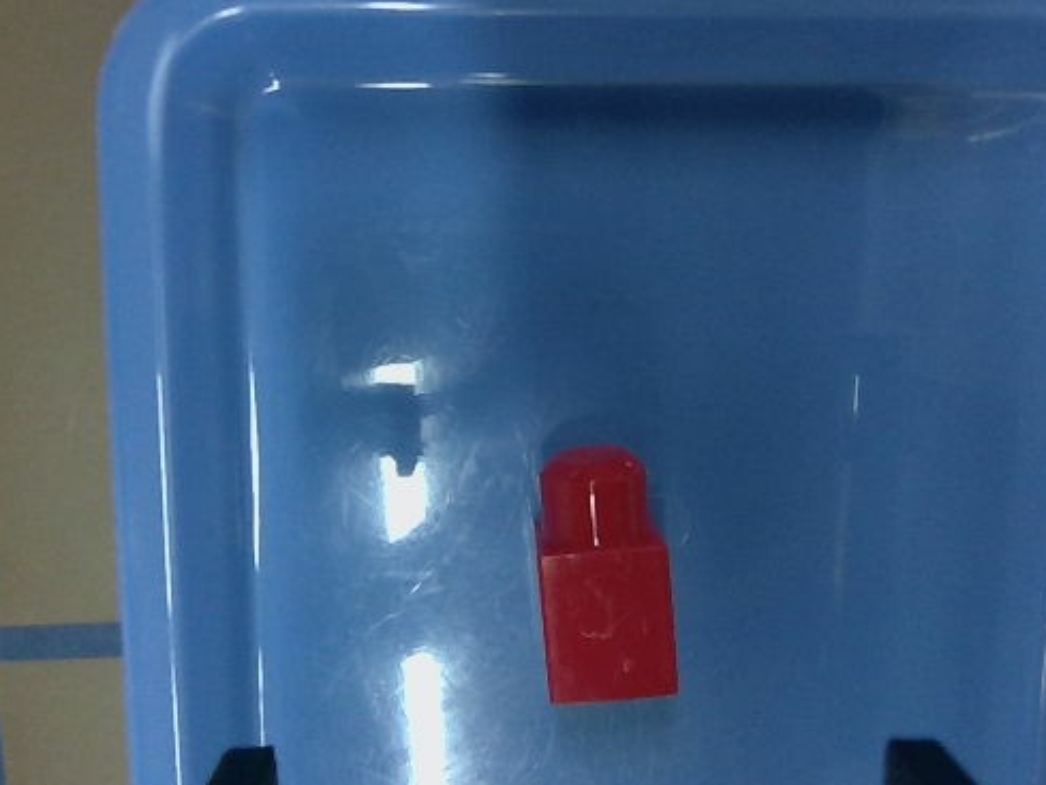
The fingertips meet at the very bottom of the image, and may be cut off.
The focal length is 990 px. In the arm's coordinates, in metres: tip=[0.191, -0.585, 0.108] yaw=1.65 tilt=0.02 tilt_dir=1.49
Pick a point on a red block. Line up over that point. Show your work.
Red block: pixel (604, 555)
Going straight down, the gripper lands at: (546, 614)
Gap right in the picture ≈ 0.014 m
Gap up in the picture ≈ 0.014 m
Picture right, in the arm's axes = (cos(yaw), sin(yaw)) = (cos(1.65), sin(1.65)) = (-0.079, 0.997)
Picture up, in the arm's axes = (-sin(yaw), cos(yaw)) = (-0.997, -0.079)
Move = gap right × picture right + gap up × picture up = 0.014 × (-0.079, 0.997) + 0.014 × (-0.997, -0.079) = (-0.015, 0.013) m
Goal = tip + move = (0.191, -0.585) + (-0.015, 0.013) = (0.176, -0.572) m
Length of the move = √((-0.015)² + 0.013²) = 0.01985 m
Lined up before the move (within 0.02 m)? 0.01985 < 0.02, so yes
